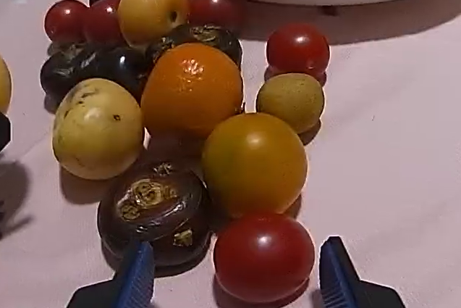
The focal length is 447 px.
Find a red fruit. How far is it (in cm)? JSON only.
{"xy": [262, 258], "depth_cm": 12.7}
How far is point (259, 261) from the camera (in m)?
0.127
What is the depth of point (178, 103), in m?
0.167
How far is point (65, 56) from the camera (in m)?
0.222
